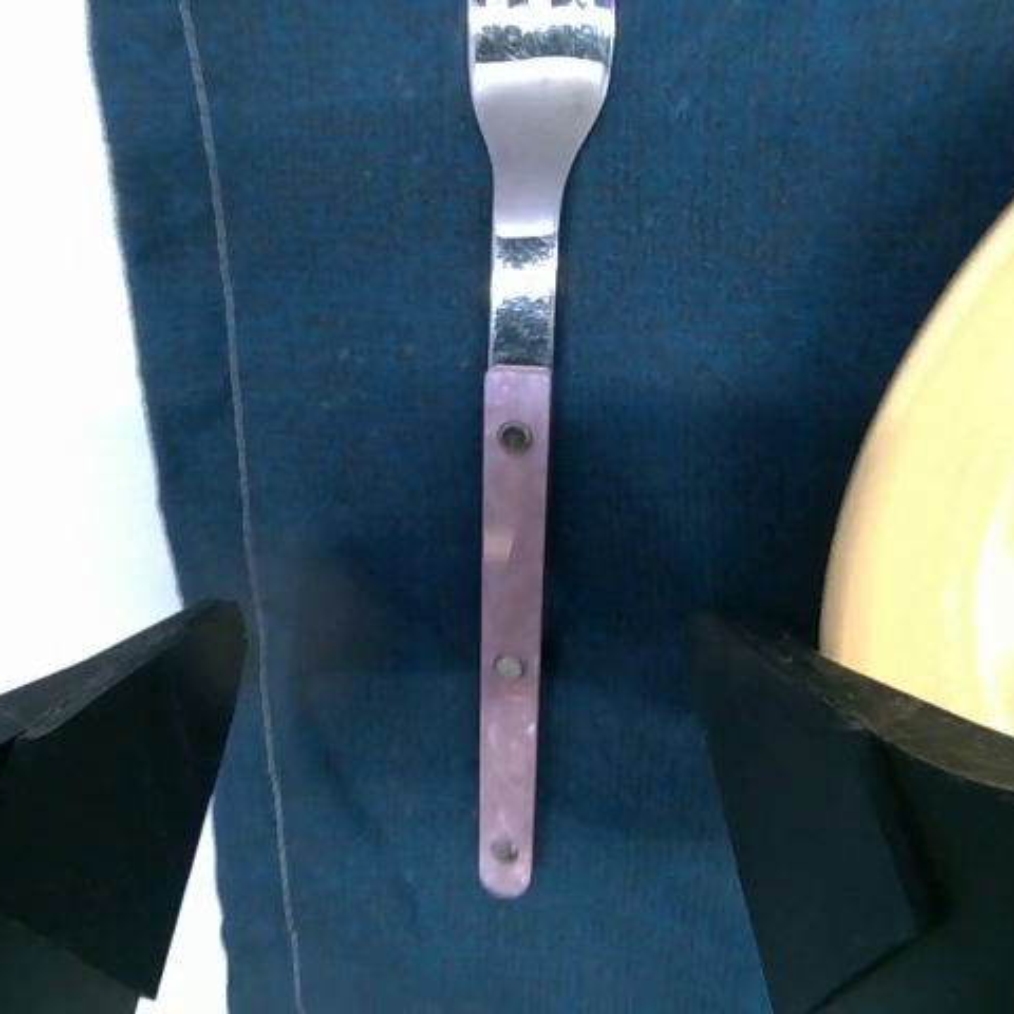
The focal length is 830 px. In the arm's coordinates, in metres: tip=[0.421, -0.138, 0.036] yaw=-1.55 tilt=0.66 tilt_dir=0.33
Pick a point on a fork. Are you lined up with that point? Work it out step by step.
Fork: at (520, 531)
Where the gripper would land, going straight down: (473, 593)
Offset right in the image: about 0.009 m
Offset up in the image: about 0.013 m
Image right, in the arm's axes = (cos(yaw), sin(yaw)) = (cos(-1.55), sin(-1.55)) = (0.021, -1.000)
Image up, in the arm's axes = (-sin(yaw), cos(yaw)) = (1.000, 0.021)
Move = offset right * image right + offset up * image up = 0.009 * (0.021, -1.000) + 0.013 * (1.000, 0.021) = (0.013, -0.009) m
New position = tip + move = (0.421, -0.138) + (0.013, -0.009) = (0.434, -0.147) m
Length of the move = sqrt(0.013^2 + (-0.009)^2) = 0.016 m
Lined up (within 0.02 m)? 0.016 < 0.02, so yes
